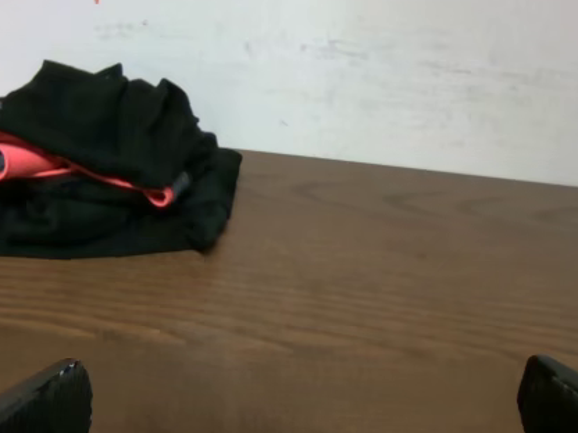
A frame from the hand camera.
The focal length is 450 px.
sensor-to-surface at x=378, y=113 distance (centimeters) = 59.8
viewer distance to the surface at x=566, y=156 (centimeters) = 63.7
3D dist the surface at x=28, y=154 to the surface at x=566, y=156 (centimeters) = 66.4
lens-to-surface at x=14, y=410 distance (centimeters) = 7.1
farther from lens, the surface at x=28, y=154 or the surface at x=384, y=88 = surface at x=384, y=88
the surface at x=160, y=56 depth from viewpoint (centimeters) = 55.6
depth reading for the surface at x=47, y=21 (centimeters) = 53.3
